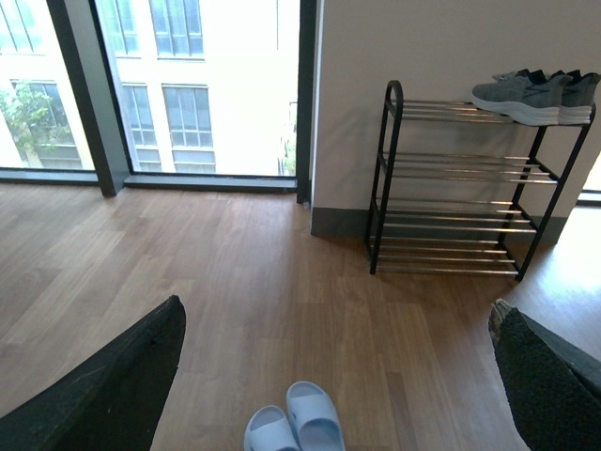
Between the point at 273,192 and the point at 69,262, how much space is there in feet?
2.635

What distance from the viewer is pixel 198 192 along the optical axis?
160.5 cm

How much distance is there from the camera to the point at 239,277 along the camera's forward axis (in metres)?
1.087

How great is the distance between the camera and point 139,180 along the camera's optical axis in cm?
165.1

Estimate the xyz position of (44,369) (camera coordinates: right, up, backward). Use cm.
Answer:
(-56.1, -30.7, -81.4)

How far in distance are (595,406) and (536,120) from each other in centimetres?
95.3

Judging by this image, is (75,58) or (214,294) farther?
(75,58)

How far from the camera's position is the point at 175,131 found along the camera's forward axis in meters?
1.731

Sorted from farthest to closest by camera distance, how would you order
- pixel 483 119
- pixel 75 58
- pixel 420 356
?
1. pixel 75 58
2. pixel 483 119
3. pixel 420 356

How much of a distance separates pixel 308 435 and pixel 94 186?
1410 mm

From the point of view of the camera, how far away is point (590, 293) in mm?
1046

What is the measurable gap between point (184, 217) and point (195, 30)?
77.6 centimetres

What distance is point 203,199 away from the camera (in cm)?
151.3

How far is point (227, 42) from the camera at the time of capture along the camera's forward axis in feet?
5.027

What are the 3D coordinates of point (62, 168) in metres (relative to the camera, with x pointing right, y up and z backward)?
(-1.200, 0.310, -1.874)

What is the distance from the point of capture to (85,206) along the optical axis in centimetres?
145.2

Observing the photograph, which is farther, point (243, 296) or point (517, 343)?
point (243, 296)

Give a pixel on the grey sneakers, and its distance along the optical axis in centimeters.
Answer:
[531,93], 83.1 centimeters
